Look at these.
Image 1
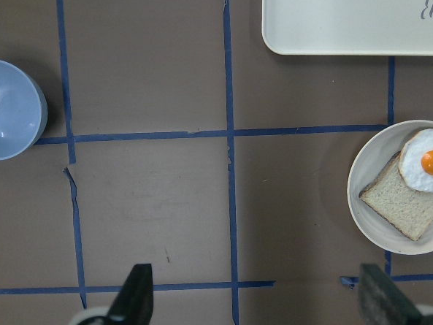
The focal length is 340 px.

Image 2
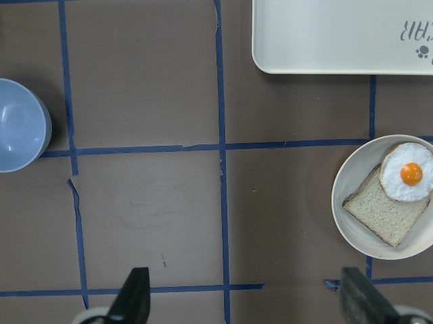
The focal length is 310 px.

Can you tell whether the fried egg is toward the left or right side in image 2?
right
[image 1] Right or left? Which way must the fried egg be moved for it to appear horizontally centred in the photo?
left
